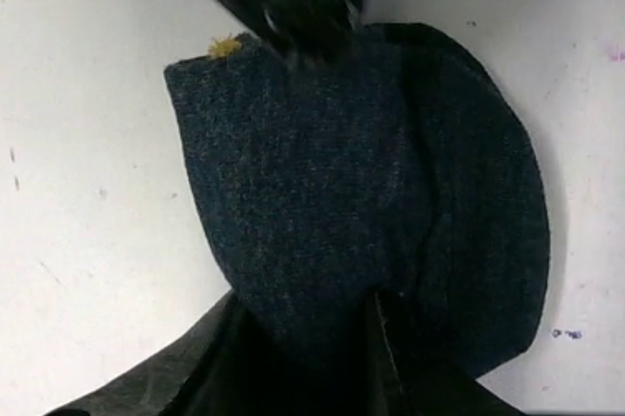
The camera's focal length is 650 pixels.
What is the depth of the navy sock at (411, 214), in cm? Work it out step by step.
Actual size ≈ 6.7 cm
Edges: (219, 265), (542, 180)
Size in pixels = √((542 − 219)² + (265 − 180)²) = 334 px
Depth = focal length × actual size ÷ size in pixels = 650 × 6.7 ÷ 334 = 13.0 cm
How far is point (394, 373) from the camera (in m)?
0.09
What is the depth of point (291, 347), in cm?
12.3
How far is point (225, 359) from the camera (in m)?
0.10
